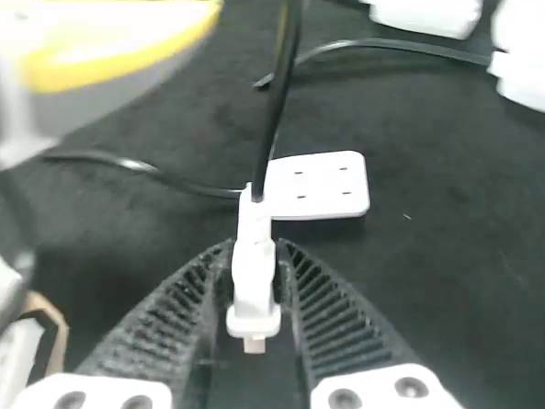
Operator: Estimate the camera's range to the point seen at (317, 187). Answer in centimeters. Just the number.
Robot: 19.5
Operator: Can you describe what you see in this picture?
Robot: My ribbed black gripper fingers are around a white connector on a black cable, with a slotted white block, other white pieces and a blurry yellow and grey object over a dark surface.
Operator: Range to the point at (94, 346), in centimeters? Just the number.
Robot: 20.7
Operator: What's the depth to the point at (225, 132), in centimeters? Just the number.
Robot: 22.5
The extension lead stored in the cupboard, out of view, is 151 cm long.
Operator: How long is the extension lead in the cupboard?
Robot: The extension lead in the cupboard is 151 cm long.
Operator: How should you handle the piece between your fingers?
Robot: Grip its white body gently, without tugging the cable.
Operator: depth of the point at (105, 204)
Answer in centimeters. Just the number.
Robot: 22.1
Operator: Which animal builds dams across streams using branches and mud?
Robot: The beaver
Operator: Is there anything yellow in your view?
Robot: Yes, there is a blurry yellow and grey object in view.
